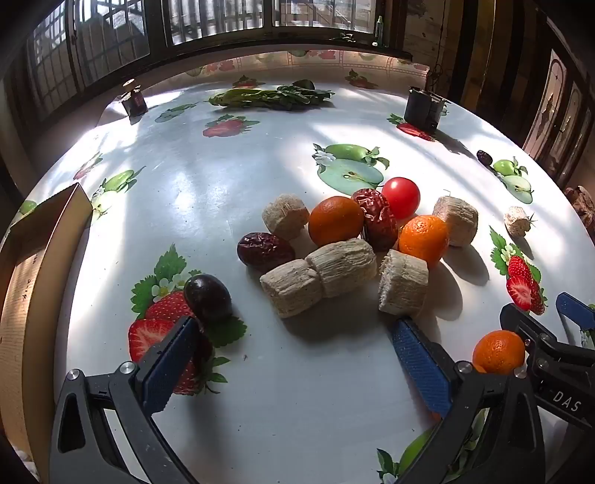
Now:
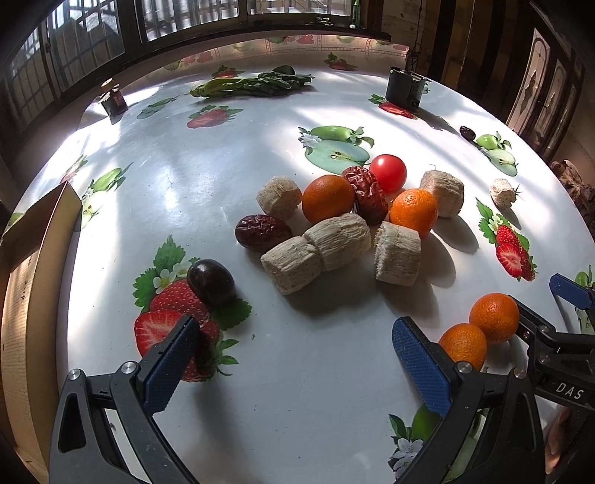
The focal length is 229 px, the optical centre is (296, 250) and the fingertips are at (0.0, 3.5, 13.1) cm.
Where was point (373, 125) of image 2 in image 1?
[390, 146]
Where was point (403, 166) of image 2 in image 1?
[416, 191]
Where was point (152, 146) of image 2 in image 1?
[166, 151]
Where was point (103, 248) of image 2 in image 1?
[108, 249]
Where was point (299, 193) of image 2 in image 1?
[306, 212]
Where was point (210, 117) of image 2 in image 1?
[227, 127]
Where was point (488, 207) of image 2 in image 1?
[502, 236]
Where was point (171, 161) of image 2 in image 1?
[183, 168]
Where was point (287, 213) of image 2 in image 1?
[293, 233]
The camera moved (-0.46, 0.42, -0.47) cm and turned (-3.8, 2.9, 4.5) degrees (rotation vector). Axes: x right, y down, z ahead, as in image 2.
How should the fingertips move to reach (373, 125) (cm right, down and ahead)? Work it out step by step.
Same point in image 1: (390, 146)
Lens distortion: too large to triangulate
Estimated depth ≈ 23.1 cm
Right of the camera ≈ 9.1 cm
Down from the camera ≈ -14.8 cm
From the fingertips = (right, down, depth) - fingertips = (9.1, -14.8, 23.1) - (0.0, 3.5, 13.1) = (9.1, -18.3, 10.0) cm
Between the fingers? no
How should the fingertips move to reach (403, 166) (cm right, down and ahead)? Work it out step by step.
Same point in image 1: (416, 191)
Lens distortion: too large to triangulate
Estimated depth ≈ 15.0 cm
Right of the camera ≈ 8.0 cm
Down from the camera ≈ -6.3 cm
From the fingertips = (right, down, depth) - fingertips = (8.0, -6.3, 15.0) - (0.0, 3.5, 13.1) = (8.0, -9.8, 1.9) cm
Between the fingers? no
